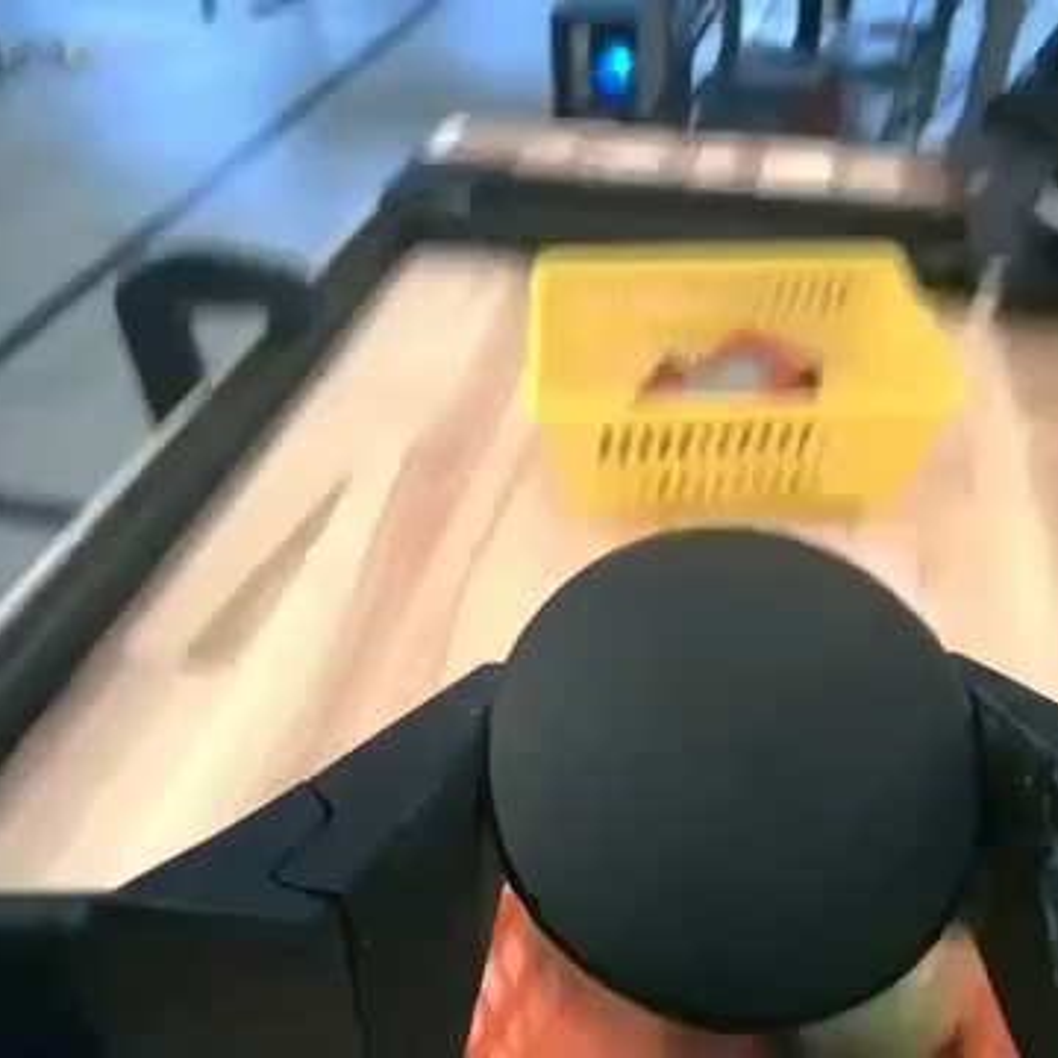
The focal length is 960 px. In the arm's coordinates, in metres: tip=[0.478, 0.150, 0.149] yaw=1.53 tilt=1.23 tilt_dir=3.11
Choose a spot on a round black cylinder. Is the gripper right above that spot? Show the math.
Round black cylinder: at (730, 771)
Where the gripper would land: (728, 704)
Offset right in the picture ≈ -0.001 m
Offset up in the picture ≈ -0.020 m
Picture right, in the arm's axes = (cos(yaw), sin(yaw)) = (cos(1.53), sin(1.53)) = (0.041, 0.999)
Picture up, in the arm's axes = (-sin(yaw), cos(yaw)) = (-0.999, 0.041)
Move = offset right × picture right + offset up × picture up = -0.001 × (0.041, 0.999) + (-0.020) × (-0.999, 0.041) = (0.020, -0.002) m
Target = tip + move = (0.478, 0.150) + (0.020, -0.002) = (0.498, 0.148) m
Distance to move = √(0.020² + (-0.002)²) = 0.02010 m
Lined up (within 0.02 m)? 0.02010 ≥ 0.02, so no
